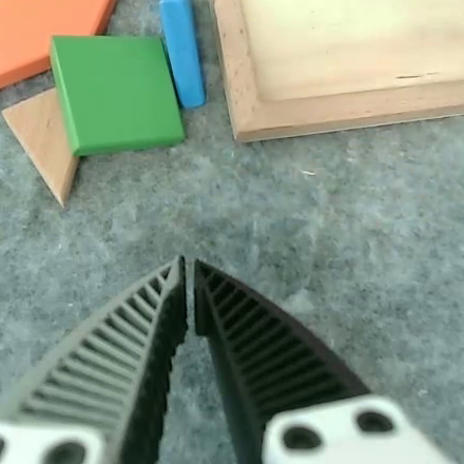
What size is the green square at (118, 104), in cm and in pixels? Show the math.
Actual size ≈ 3.7 cm
Endpoints: (109, 36), (124, 148)
Size in the image = sqrt((124 - 109)^2 + (148 - 36)^2) = 113 px
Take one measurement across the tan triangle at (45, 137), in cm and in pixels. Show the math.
Actual size ≈ 3.2 cm
Endpoints: (28, 99), (69, 190)
Size in the image = sqrt((69 - 28)^2 + (190 - 99)^2) = 100 px
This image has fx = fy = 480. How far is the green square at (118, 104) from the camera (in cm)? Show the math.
Distance from the camera = focal length * actual size / size in the image = 480 * 3.7 / 113 = 15.7 cm
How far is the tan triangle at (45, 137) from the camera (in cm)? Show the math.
Distance from the camera = focal length * actual size / size in the image = 480 * 3.2 / 100 = 15.4 cm
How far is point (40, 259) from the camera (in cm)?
15.0
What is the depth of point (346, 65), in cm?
17.1
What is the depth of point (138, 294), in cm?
11.3
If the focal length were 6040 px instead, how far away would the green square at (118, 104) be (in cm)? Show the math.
Distance from the camera = focal length * actual size / size in the image = 6040 * 3.7 / 113 = 197.8 cm
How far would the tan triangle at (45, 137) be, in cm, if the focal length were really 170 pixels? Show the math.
Distance from the camera = focal length * actual size / size in the image = 170 * 3.2 / 100 = 5.4 cm
